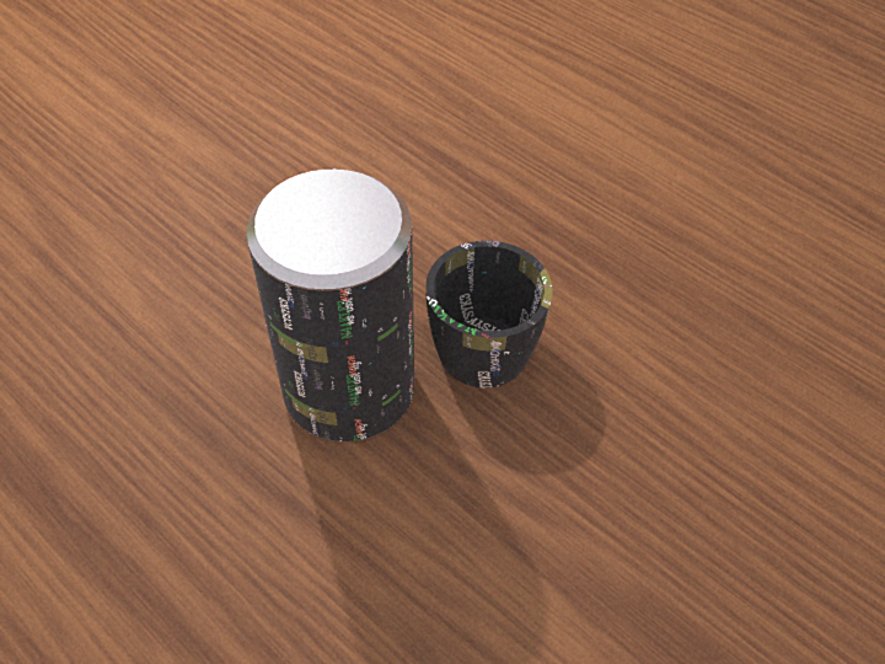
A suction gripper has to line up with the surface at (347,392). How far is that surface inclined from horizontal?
Approximately 90°
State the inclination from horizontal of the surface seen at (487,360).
Approximately 84°
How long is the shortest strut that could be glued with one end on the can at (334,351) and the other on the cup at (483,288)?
Approximately 1.0 cm
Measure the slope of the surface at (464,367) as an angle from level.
Approximately 81°
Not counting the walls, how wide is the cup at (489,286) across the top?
Approximately 5.3 cm
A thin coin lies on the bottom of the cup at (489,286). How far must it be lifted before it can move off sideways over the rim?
Approximately 4.9 cm
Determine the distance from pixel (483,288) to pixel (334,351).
Approximately 12.0 cm
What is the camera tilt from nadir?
Approximately 37°
